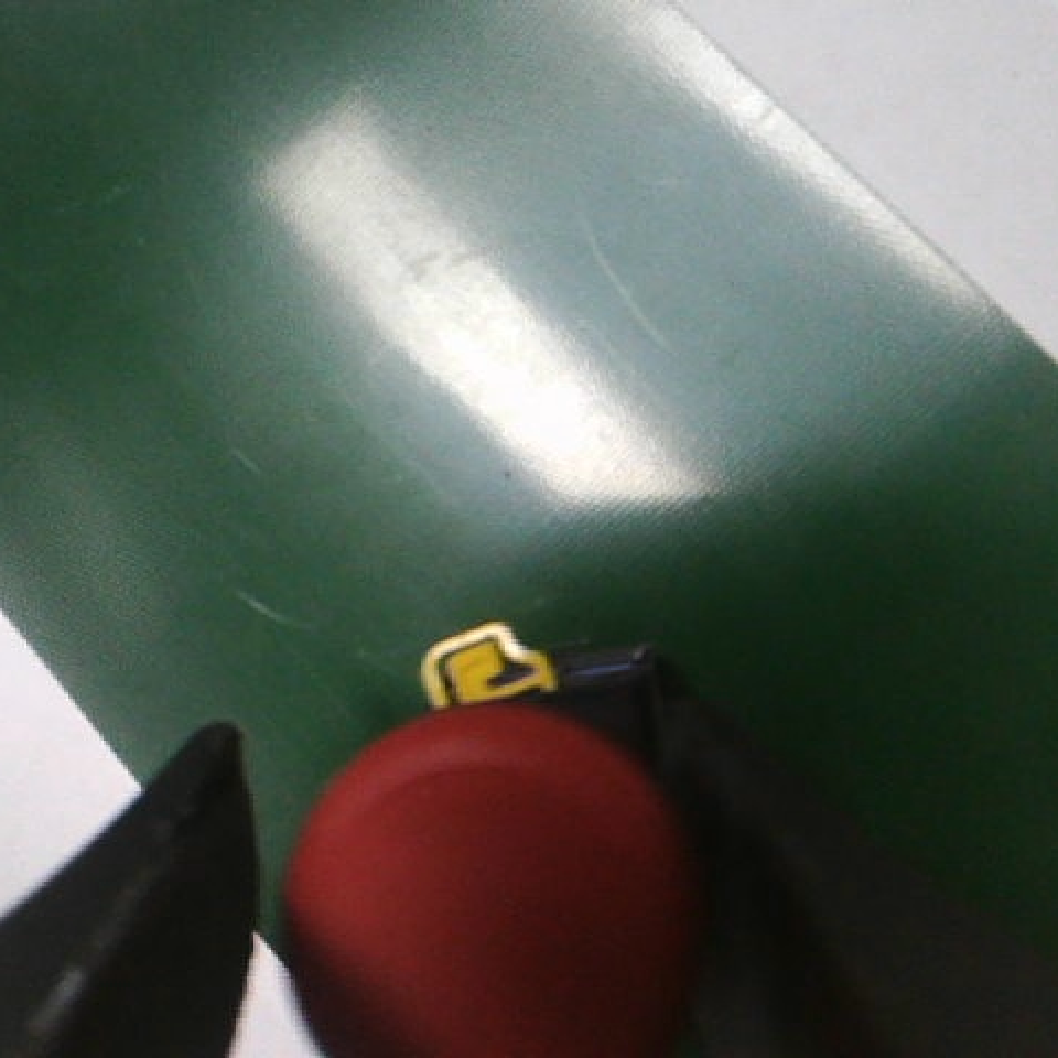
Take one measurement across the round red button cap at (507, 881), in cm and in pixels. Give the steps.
True span ≈ 3.7 cm
Opposite edges: (287, 881), (695, 881)
Span in the image = 695 − 287 = 408 px
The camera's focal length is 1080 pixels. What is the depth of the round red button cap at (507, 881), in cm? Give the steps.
Depth = focal length × true span / span in the image = 1080 × 3.7 / 408 = 9.8 cm
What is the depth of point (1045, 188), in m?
0.23
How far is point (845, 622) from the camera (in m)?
0.16
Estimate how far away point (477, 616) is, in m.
0.17
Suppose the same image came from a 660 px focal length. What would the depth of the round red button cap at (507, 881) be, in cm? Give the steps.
Depth = focal length × true span / span in the image = 660 × 3.7 / 408 = 6.0 cm
